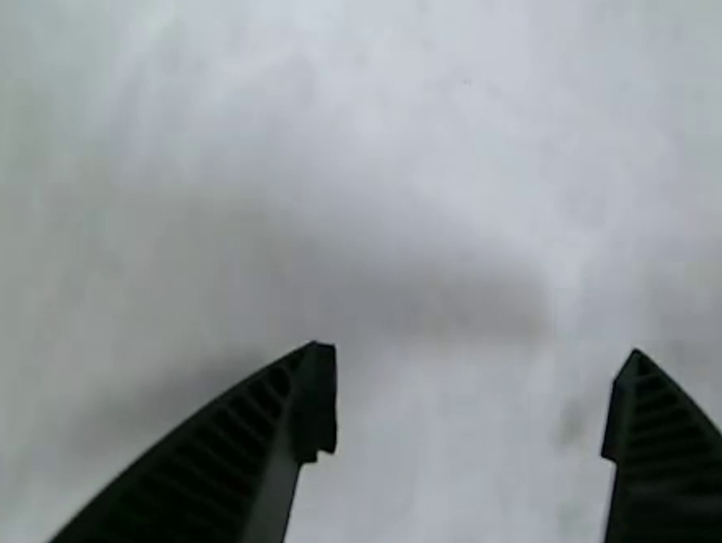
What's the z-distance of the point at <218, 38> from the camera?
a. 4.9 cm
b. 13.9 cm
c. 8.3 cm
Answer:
b
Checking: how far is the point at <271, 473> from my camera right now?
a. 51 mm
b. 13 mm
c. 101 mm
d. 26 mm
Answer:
c
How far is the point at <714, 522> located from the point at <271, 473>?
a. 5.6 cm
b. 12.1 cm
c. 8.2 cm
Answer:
a
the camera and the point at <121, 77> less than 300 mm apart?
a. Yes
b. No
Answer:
a
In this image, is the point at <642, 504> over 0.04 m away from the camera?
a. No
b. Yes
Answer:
b
